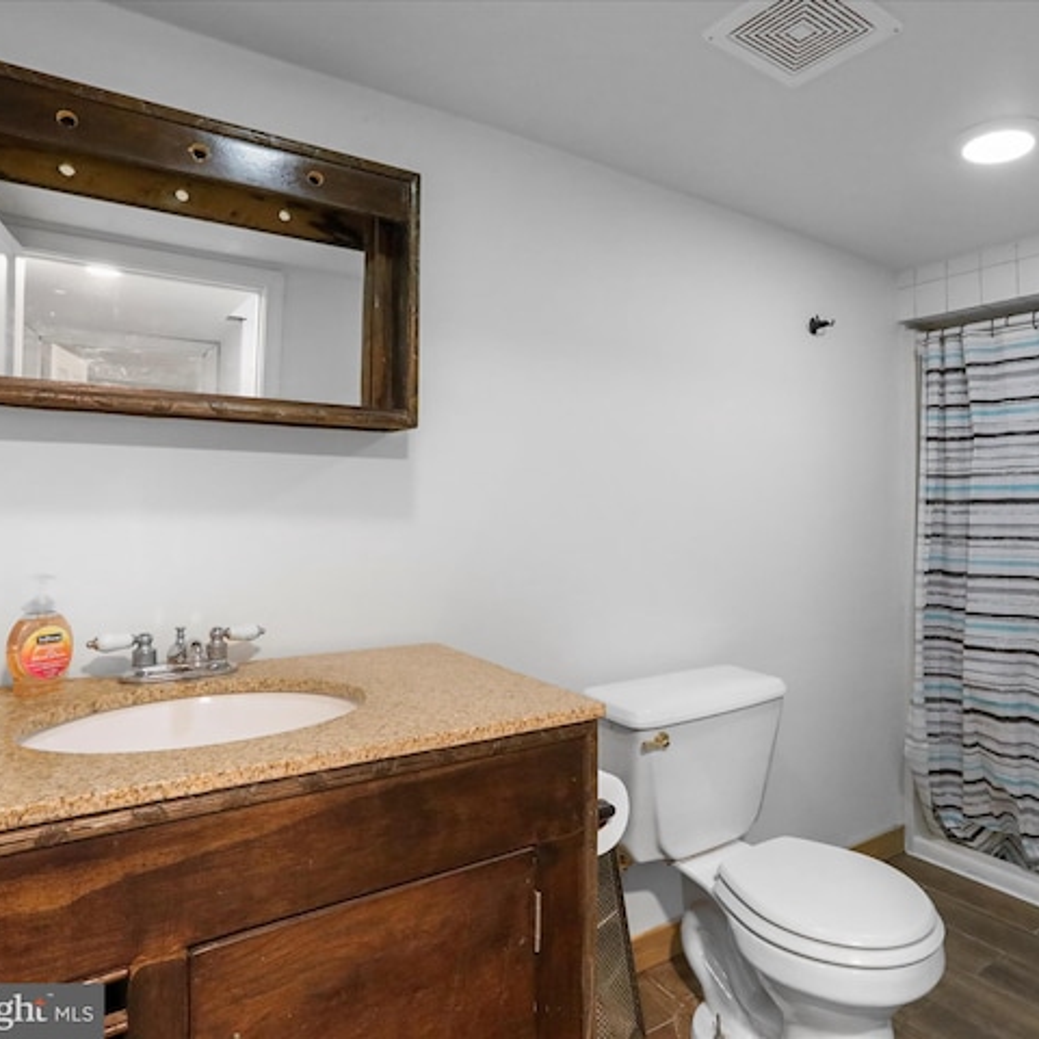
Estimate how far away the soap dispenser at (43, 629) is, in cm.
120.3
